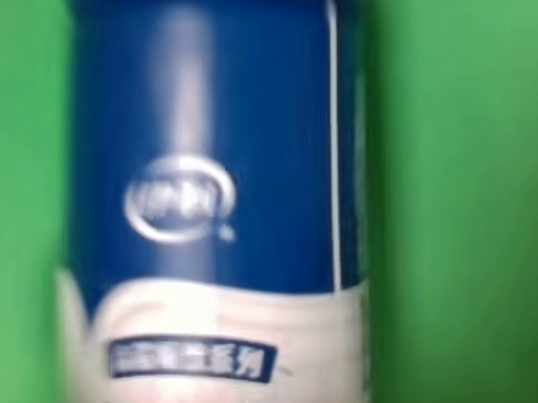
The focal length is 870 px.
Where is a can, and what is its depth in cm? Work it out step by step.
Position in the image: (214, 131)
Edge pixels: (71, 101), (359, 101)
Apparent size = 359 - 71 = 288 px
Physical size ≈ 4.4 cm
Depth = focal length * physical size / apparent size = 870 * 4.4 / 288 = 13.3 cm
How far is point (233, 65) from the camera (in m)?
0.124
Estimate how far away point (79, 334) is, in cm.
12.6
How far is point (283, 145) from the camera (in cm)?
12.3
